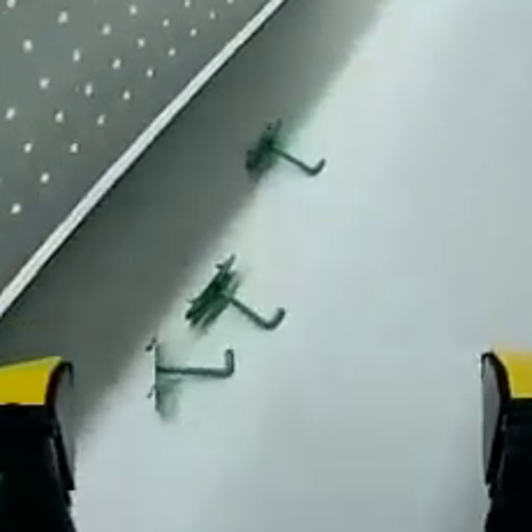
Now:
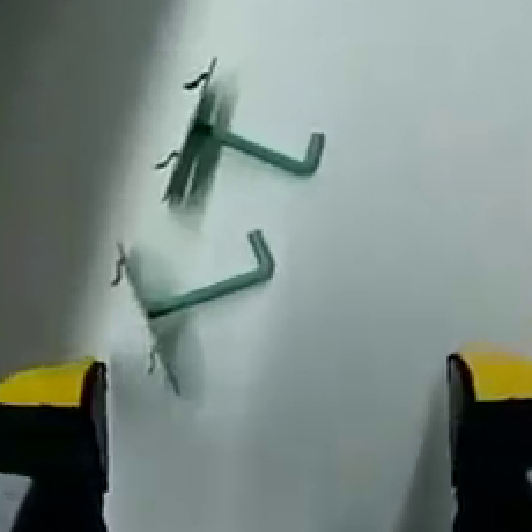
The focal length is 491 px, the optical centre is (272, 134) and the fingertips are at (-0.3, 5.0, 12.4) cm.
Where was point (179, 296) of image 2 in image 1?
[175, 367]
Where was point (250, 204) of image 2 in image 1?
[234, 338]
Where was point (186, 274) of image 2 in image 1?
[183, 358]
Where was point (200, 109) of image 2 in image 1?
[218, 278]
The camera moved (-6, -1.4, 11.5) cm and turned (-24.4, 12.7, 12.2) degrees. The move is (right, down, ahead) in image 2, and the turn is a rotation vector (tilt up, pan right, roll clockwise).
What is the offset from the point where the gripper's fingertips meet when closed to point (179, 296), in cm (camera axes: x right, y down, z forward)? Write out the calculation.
Match in image 1: (175, 367)
Lens distortion: too large to triangulate
Estimated depth ≈ 13.4 cm
Right of the camera ≈ -2.7 cm
Down from the camera ≈ 4.7 cm
From the fingertips = (right, down, depth) - fingertips = (-2.7, 4.7, 13.4) - (-0.3, 5.0, 12.4) = (-2.4, -0.3, 1.0) cm
Between the fingers? maybe
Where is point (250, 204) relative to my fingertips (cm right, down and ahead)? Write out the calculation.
Match in image 1: (234, 338)
Lens distortion: large, but it mostly cancels out here
With the camera's turn undone = (234, 338) rotated by (24.4, -12.7, -12.2) degrees = (149, 136)
Shift in x = 149 - 250 = -101 px
Pixels from centre = 149 - 272 = -123 px
Depth = (focal length × move right - pixels from centre × move ahead) / shift = (491 × (-6) - (-123) × 11.5) / (-101) = (-2946 - (-1414.5)) / (-101) = -1531.5 / (-101) = 15.2 cm
Right of the camera = (x - centre x) × depth / focal length = (250 - 272) × 15.2 / 491 = -0.7 cm
Down from the camera = (y - centre y) × depth / focal length = (204 - 134) × 15.2 / 491 = 2.2 cm
From the fingertips = (right, down, depth) - fingertips = (-0.7, 2.2, 15.2) - (-0.3, 5.0, 12.4) = (-0.4, -2.8, 2.8) cm
Between the fingers? no
